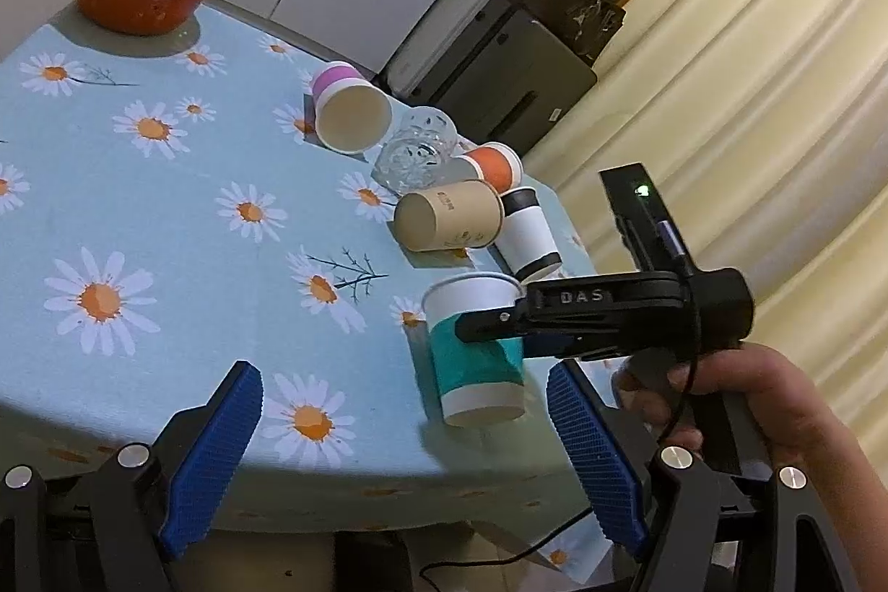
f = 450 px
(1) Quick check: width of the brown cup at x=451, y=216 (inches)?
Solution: 2.2 in
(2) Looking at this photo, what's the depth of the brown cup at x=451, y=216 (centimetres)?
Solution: 38.0 cm
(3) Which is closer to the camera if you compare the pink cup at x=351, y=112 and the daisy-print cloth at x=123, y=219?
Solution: the daisy-print cloth
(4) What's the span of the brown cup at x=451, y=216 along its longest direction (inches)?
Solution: 4.1 in
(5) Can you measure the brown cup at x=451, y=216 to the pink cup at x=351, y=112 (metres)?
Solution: 0.138 m
